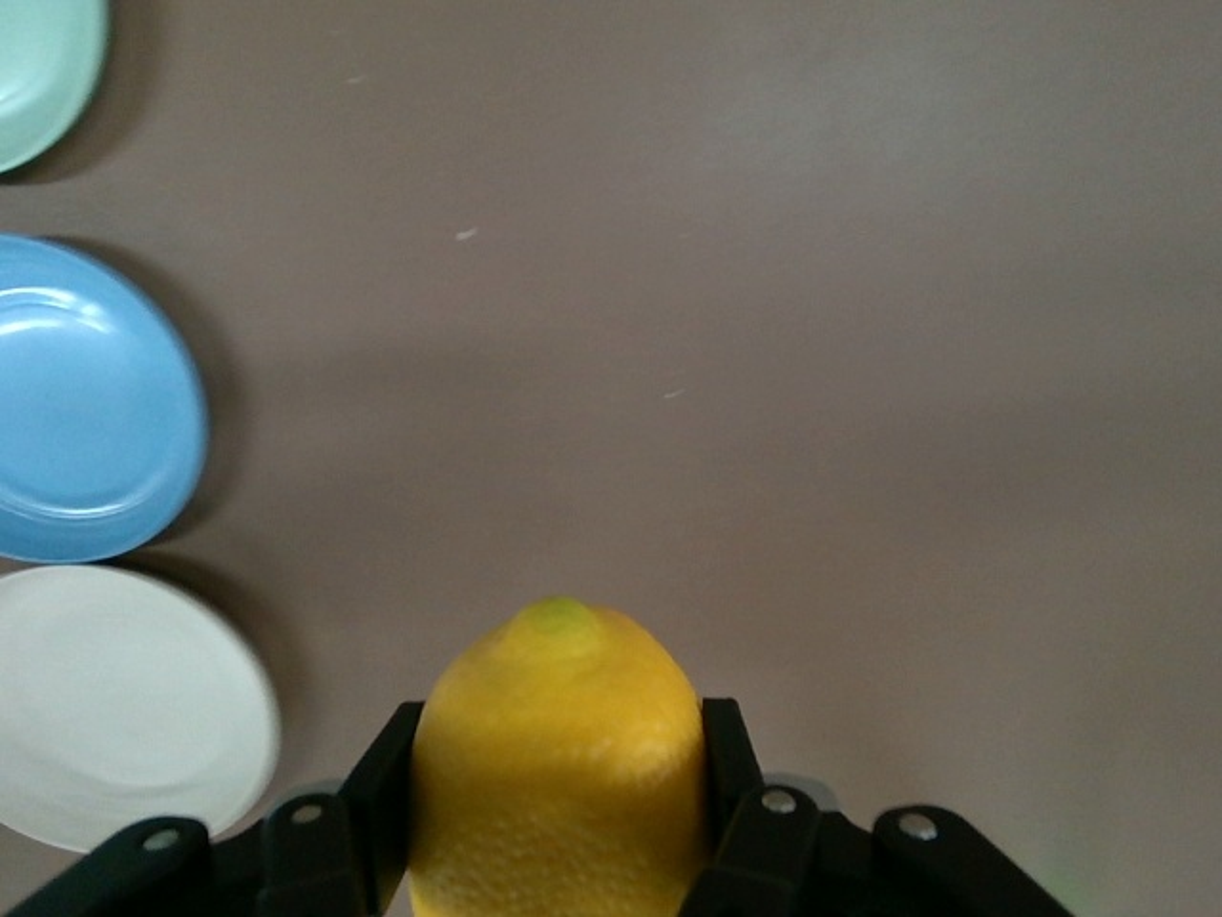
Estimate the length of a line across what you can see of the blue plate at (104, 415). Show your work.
Physical size ≈ 18.0 cm
Edges: (103, 264), (103, 556)
Size in the image = 556 - 264 = 292 px
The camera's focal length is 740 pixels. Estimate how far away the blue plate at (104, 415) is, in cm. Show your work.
Distance = focal length * physical size / size in the image = 740 * 18.0 / 292 = 45.6 cm
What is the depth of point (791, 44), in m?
0.41
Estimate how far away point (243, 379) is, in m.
0.45
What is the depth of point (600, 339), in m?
0.45
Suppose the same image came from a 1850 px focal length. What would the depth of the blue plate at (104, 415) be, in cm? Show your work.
Distance = focal length * physical size / size in the image = 1850 * 18.0 / 292 = 114.0 cm
